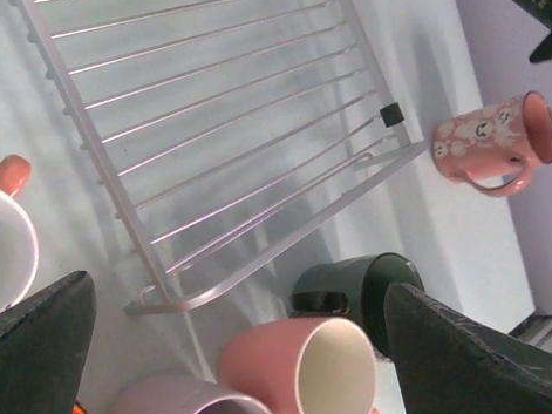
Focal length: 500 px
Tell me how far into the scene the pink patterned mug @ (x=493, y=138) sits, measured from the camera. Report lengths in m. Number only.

0.600

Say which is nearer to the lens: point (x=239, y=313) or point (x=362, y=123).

point (x=239, y=313)

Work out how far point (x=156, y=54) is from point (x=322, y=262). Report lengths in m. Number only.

0.244

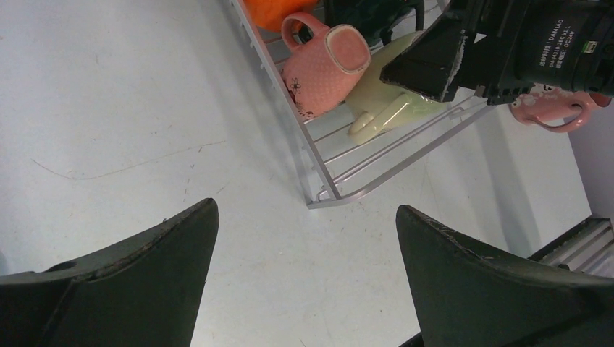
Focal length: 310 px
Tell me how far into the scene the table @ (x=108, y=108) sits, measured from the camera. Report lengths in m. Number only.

0.296

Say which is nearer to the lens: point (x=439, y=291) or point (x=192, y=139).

point (x=439, y=291)

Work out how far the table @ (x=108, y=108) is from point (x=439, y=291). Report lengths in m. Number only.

0.322

